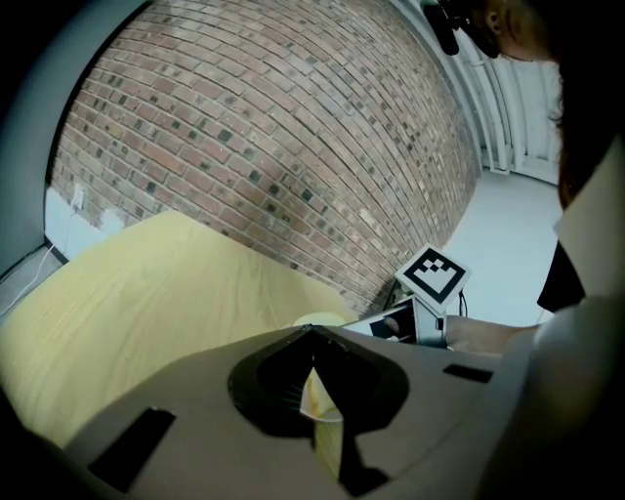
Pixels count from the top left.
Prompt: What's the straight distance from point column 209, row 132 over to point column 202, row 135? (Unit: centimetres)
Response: 2.7 centimetres

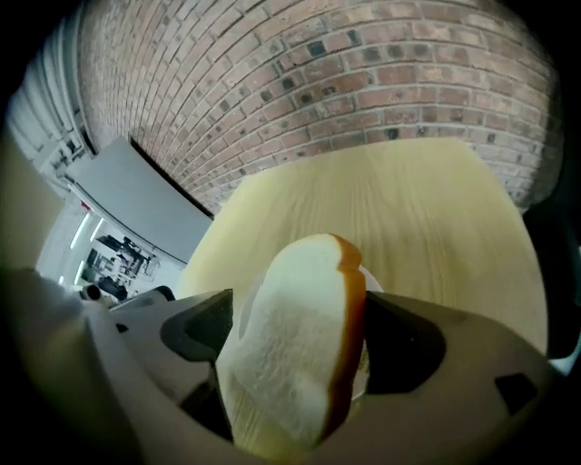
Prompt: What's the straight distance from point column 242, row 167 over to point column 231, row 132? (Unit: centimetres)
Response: 20.1 centimetres

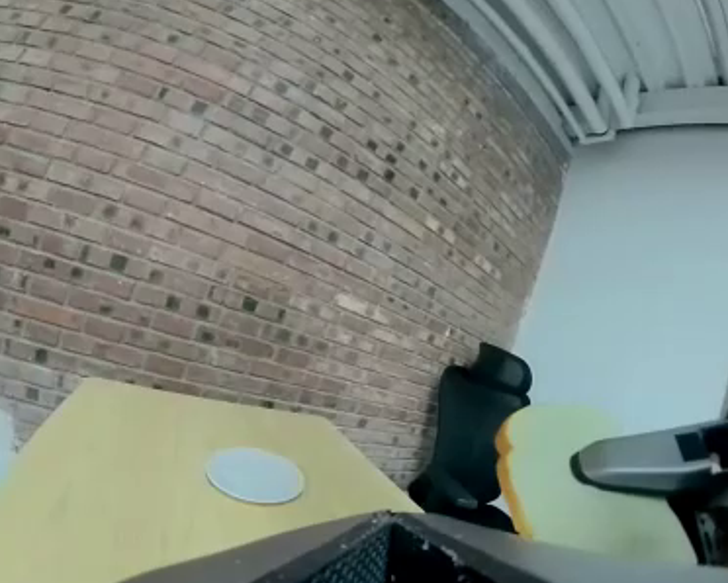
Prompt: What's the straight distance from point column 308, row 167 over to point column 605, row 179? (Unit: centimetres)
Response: 172.7 centimetres

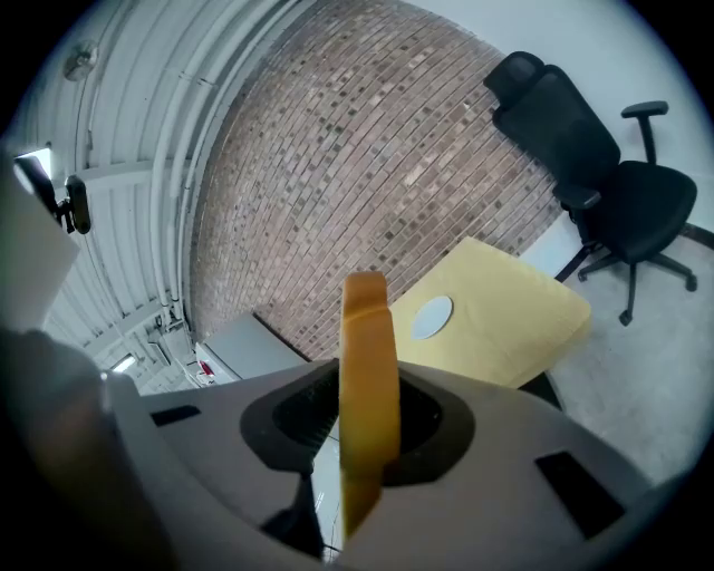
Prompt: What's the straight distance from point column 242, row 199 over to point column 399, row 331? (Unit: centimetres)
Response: 141.5 centimetres

